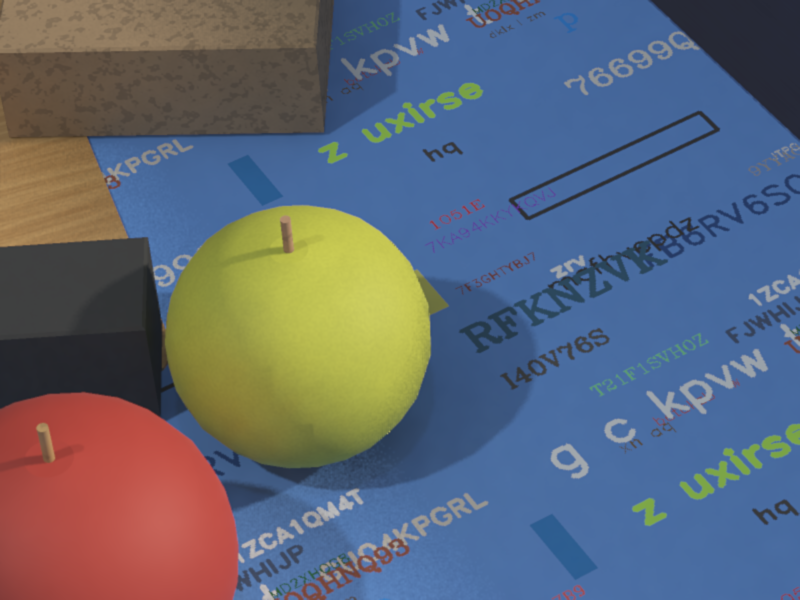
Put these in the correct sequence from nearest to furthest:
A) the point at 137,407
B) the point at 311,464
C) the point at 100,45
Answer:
the point at 137,407
the point at 311,464
the point at 100,45

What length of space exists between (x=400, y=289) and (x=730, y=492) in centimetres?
9.5

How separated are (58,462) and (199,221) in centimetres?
16.0

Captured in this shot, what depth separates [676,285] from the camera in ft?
2.370

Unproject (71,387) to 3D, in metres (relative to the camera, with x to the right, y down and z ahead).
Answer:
(-0.081, 0.022, 0.687)

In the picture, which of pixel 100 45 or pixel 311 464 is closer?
pixel 311 464

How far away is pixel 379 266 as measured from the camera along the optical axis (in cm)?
65.8

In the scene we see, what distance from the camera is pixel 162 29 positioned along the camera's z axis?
0.752 meters

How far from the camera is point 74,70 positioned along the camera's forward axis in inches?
29.67

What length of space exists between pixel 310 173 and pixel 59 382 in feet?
0.358

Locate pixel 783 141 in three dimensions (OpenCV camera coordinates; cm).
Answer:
(10.5, -4.3, 75.8)

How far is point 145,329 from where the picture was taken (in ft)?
2.211

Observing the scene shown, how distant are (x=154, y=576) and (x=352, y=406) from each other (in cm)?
7.8

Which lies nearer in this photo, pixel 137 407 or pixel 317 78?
pixel 137 407

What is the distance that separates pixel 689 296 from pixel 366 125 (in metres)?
0.110

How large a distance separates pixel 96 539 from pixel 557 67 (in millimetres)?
250

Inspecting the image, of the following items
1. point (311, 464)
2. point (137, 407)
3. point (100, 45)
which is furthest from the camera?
point (100, 45)

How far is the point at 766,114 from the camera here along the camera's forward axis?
2.512 ft

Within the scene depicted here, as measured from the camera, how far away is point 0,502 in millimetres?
595

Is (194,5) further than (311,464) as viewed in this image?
Yes

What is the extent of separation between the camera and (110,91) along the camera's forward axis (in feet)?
2.489

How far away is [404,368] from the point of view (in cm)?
65.8

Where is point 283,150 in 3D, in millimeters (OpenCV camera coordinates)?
(-32, -41, 766)
